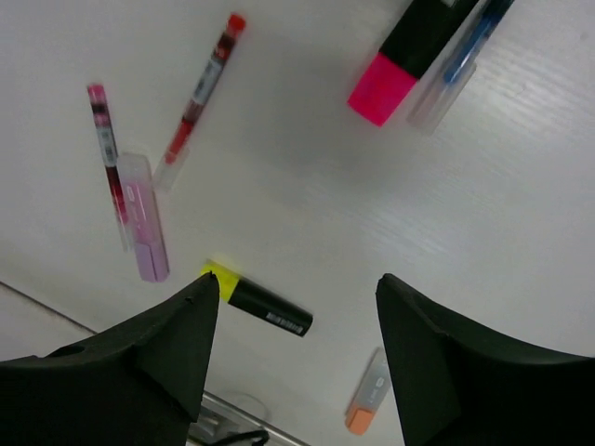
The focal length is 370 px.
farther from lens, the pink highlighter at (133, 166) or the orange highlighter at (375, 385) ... orange highlighter
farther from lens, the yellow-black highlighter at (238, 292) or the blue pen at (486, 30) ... yellow-black highlighter
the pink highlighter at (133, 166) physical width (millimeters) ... 23
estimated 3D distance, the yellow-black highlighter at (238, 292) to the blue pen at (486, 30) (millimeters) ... 249
